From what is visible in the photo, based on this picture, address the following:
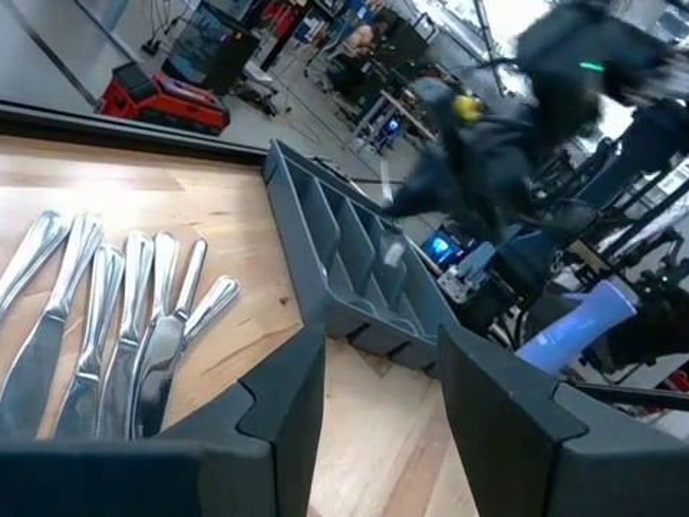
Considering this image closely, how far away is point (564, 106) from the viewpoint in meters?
0.391

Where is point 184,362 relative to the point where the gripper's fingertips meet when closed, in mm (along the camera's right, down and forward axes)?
(-105, 43, 168)

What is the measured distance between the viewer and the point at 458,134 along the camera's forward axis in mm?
401

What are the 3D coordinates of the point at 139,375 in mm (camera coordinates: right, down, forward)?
(-110, 63, 247)

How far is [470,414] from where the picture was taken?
0.279 feet

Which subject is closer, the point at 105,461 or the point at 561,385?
the point at 105,461

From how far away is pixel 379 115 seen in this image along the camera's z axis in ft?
14.085

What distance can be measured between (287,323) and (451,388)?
299 millimetres

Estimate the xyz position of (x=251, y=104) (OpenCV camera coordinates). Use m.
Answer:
(-0.731, -1.213, 3.649)

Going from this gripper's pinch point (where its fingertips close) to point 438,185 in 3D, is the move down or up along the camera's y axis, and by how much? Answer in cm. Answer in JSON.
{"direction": "up", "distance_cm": 8.7}

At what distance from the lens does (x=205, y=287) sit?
1.126ft

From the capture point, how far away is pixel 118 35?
315.5 centimetres

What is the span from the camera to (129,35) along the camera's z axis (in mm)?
3276

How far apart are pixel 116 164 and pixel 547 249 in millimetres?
559

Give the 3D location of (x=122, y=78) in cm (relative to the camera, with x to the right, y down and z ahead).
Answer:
(-79.0, -64.1, 163.6)

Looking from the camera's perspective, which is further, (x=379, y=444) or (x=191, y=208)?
(x=191, y=208)

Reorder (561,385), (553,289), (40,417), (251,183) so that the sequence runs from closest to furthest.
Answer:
1. (561,385)
2. (40,417)
3. (251,183)
4. (553,289)

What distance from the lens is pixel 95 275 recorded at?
278 mm

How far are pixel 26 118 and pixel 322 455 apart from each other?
0.302m

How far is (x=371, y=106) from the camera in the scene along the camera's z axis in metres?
4.295

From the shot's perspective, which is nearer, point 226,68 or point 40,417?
point 40,417

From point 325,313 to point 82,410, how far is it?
212 millimetres

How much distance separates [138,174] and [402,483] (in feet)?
1.069

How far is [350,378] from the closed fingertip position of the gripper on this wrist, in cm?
28.8

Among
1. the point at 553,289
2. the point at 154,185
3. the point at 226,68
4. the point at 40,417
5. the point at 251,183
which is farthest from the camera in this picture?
the point at 226,68

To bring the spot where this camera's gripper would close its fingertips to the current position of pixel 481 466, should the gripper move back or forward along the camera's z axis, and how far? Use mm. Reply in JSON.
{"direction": "back", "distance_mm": 29}

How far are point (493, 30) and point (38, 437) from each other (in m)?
4.498
